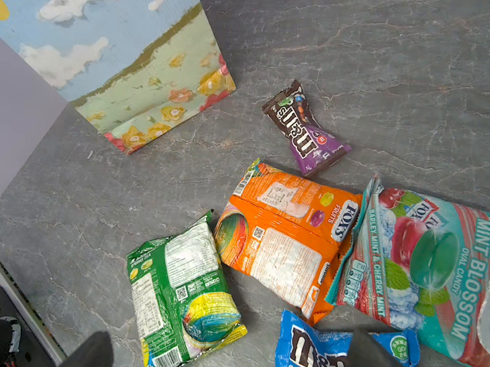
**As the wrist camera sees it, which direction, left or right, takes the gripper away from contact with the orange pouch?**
left

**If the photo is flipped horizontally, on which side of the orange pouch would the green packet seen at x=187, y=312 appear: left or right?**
right

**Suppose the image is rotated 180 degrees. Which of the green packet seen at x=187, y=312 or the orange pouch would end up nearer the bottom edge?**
the orange pouch

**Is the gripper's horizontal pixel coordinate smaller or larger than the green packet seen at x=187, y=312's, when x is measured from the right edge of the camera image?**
smaller

